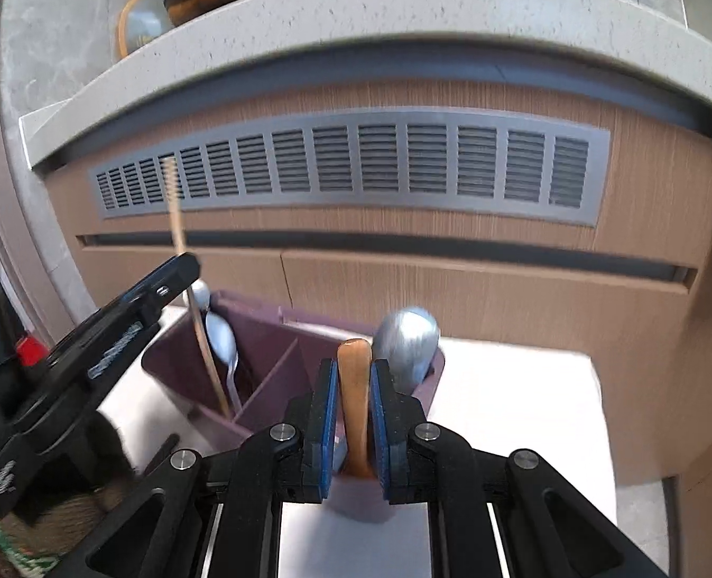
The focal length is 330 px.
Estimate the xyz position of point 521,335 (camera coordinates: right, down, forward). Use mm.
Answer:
(165, 46, 293)

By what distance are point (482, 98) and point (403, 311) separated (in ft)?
0.53

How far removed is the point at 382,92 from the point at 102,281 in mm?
561

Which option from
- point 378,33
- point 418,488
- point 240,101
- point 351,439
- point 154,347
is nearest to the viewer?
point 418,488

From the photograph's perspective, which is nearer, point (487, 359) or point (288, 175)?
point (288, 175)

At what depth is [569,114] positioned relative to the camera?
173 millimetres

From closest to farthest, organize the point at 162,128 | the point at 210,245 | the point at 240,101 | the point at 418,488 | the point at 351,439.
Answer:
the point at 418,488 → the point at 351,439 → the point at 240,101 → the point at 162,128 → the point at 210,245

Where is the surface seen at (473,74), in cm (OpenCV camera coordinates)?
(8.3, -14.9, 18.1)

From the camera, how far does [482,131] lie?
0.20 m

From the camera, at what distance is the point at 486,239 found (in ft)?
0.82

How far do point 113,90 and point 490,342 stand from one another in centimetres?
47.4

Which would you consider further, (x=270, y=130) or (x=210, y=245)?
(x=210, y=245)

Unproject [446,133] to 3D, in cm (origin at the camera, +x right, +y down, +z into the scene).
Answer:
(6.6, -11.3, 21.1)

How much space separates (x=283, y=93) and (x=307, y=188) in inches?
3.34

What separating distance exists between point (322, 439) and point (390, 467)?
18mm

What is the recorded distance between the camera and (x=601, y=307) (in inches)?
9.74

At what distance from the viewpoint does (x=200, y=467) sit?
0.06 m

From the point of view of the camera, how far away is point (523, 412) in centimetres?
24.0

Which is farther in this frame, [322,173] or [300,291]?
[300,291]

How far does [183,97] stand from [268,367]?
0.859 feet

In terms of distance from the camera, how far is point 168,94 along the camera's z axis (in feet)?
0.79

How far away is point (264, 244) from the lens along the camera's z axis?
328 mm

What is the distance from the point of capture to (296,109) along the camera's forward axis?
0.23 meters
